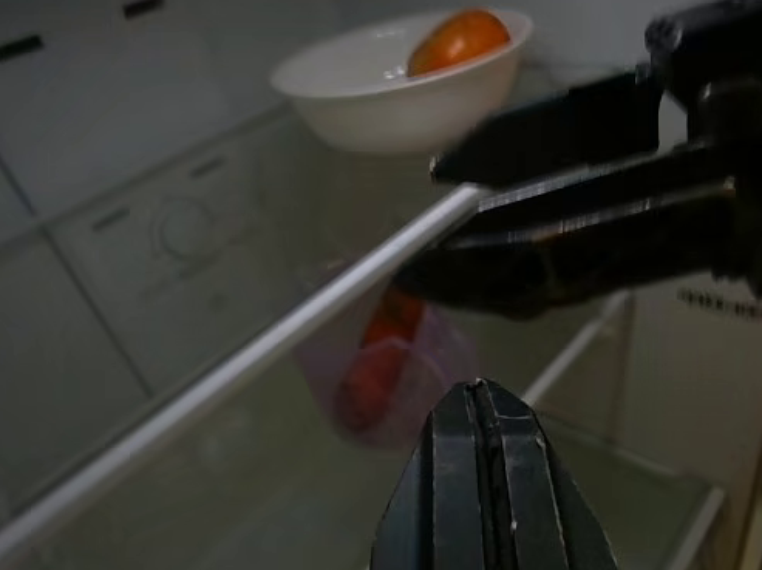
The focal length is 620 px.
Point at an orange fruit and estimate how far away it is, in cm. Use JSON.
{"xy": [458, 37], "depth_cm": 37.7}
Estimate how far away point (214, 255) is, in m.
0.528
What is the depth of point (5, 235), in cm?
42.8
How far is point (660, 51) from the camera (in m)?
0.149
